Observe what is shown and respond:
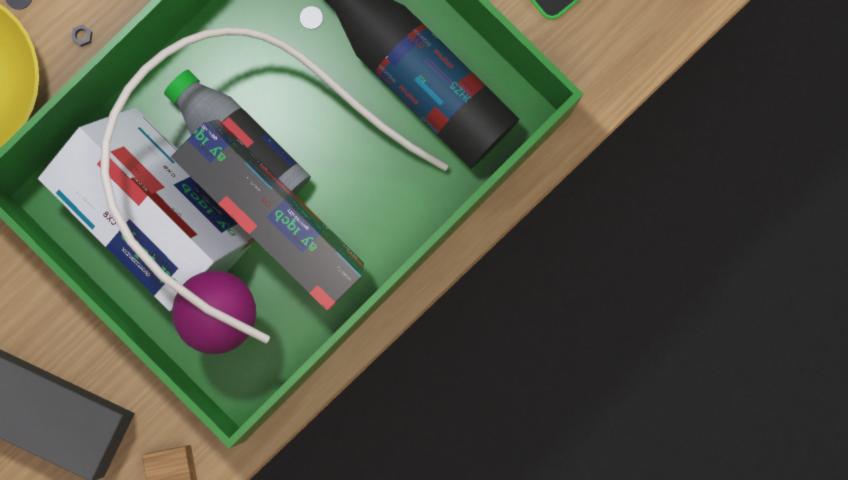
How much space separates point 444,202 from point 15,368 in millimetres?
388

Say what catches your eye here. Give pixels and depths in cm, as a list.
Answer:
- box (269,212): 133.4 cm
- coin (311,17): 148.6 cm

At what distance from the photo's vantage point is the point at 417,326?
209.8 cm

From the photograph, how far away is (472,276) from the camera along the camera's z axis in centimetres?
210.3

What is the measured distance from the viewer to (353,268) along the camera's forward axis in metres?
1.339

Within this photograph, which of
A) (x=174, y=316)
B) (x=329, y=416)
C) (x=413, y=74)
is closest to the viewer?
(x=174, y=316)

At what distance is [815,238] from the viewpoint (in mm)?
2108

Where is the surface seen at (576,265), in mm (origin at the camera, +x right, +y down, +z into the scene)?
(189, 32, 2105)

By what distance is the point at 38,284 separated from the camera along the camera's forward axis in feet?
4.834

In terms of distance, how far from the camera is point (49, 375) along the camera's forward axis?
1444 mm

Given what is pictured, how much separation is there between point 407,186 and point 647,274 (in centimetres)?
69.6

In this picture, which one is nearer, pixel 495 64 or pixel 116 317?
pixel 116 317

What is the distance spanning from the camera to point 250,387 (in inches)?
57.66

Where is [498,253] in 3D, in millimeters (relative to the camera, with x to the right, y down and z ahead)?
(92, 17, 2105)

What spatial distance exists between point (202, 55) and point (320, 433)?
0.726 m

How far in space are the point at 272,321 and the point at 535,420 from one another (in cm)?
69.4

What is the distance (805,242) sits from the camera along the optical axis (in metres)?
2.107

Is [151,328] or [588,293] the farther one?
[588,293]
